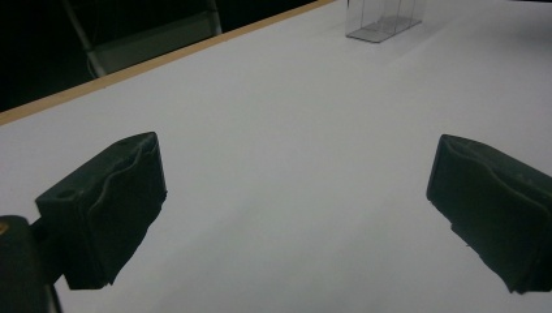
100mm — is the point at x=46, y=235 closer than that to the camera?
yes
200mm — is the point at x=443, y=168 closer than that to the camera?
yes
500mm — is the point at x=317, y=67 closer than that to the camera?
yes
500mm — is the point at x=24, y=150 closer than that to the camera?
yes
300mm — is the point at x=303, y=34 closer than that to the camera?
no
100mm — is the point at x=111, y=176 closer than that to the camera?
yes
